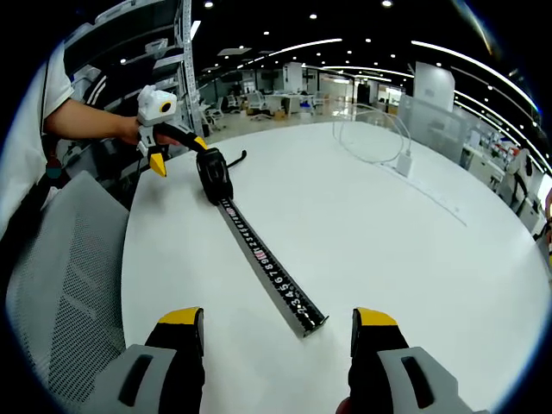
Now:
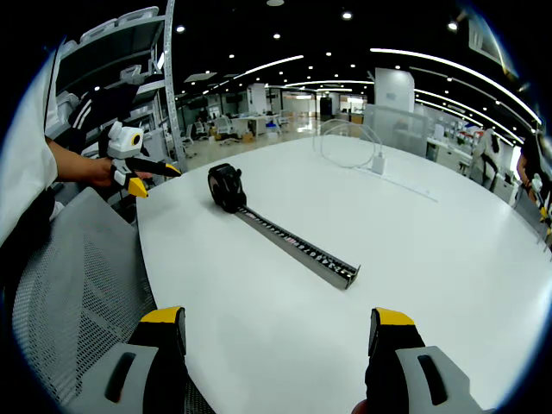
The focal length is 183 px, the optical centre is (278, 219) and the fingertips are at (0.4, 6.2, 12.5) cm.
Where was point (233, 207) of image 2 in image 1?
[215, 199]
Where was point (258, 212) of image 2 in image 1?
[240, 208]
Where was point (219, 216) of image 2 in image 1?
[202, 206]
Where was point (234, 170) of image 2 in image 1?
[221, 157]
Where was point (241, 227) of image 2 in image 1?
[217, 224]
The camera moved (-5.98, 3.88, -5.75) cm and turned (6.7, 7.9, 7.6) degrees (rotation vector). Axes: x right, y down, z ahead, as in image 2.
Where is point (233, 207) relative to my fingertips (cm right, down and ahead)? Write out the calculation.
Same point in image 1: (215, 199)
Lens distortion: small
With the camera's turn undone = (215, 199) rotated by (-6.7, -7.9, -7.6) degrees = (185, 231)
Shift in x = 185 - 233 = -48 px
Pixels from centre = 185 - 278 = -93 px
Depth = (focal length * move right - pixels from centre * move ahead) / shift = (183 * (-5.98) - (-93) * (-5.75)) / (-48) = (-1094.34 - 534.75) / (-48) = -1629.09 / (-48) = 33.9 cm
Right of the camera ~ -8.5 cm
Down from the camera ~ -2.2 cm
Offset = (right, down, depth) - fingertips = (-8.5, -2.2, 33.9) - (0.4, 6.2, 12.5) = (-8.9, -8.4, 21.4) cm
Would the fingertips close on that exact spot? no
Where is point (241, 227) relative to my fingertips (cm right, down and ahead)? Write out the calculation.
Same point in image 1: (217, 224)
Lens distortion: small
With the camera's turn undone = (217, 224) rotated by (-6.7, -7.9, -7.6) degrees = (189, 257)
Shift in x = 189 - 241 = -52 px
Pixels from centre = 189 - 278 = -89 px
Depth = (focal length * move right - pixels from centre * move ahead) / shift = (183 * (-5.98) - (-89) * (-5.75)) / (-52) = (-1094.34 - 511.75) / (-52) = -1606.09 / (-52) = 30.9 cm
Right of the camera ~ -6.4 cm
Down from the camera ~ 1.4 cm
Offset = (right, down, depth) - fingertips = (-6.4, 1.4, 30.9) - (0.4, 6.2, 12.5) = (-6.8, -4.8, 18.4) cm
Would the fingertips close on that exact spot? no
